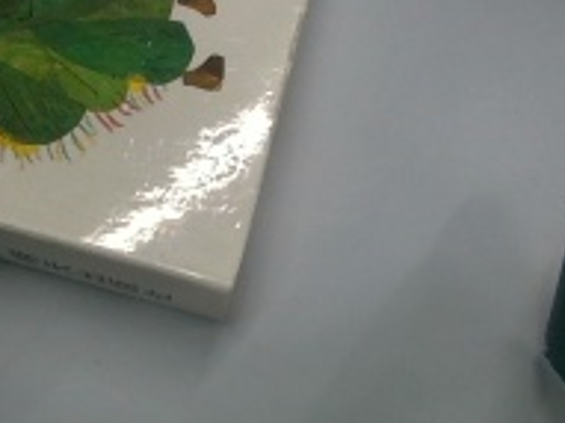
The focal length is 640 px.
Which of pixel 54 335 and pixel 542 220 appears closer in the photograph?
pixel 54 335

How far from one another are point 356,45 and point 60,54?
59 millimetres

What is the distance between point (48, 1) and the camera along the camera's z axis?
87 millimetres

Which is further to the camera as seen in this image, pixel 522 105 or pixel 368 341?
pixel 522 105

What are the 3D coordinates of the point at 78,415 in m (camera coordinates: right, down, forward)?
(-0.029, 0.029, 0.088)

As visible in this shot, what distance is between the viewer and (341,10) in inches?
4.99

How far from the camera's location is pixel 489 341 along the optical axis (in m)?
0.104

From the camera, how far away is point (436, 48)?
0.127 metres

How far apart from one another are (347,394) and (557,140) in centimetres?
6.2

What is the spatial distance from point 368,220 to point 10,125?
59 mm

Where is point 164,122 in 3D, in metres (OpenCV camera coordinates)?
(-0.016, -0.012, 0.083)

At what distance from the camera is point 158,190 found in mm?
79

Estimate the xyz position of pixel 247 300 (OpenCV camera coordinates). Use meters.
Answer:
(-0.006, 0.014, 0.100)

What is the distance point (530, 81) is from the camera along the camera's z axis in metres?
0.127

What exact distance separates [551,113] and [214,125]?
0.071m

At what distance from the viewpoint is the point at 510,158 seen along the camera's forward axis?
0.119 meters

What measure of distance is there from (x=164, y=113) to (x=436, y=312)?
0.053m

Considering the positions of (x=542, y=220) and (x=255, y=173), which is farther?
(x=542, y=220)

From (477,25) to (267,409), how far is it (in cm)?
8.4

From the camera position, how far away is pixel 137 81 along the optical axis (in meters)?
0.085

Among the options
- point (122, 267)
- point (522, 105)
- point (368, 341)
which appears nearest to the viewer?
point (122, 267)

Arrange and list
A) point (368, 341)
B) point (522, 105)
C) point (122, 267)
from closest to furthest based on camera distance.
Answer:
point (122, 267) < point (368, 341) < point (522, 105)

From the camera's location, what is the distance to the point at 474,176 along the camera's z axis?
116 mm
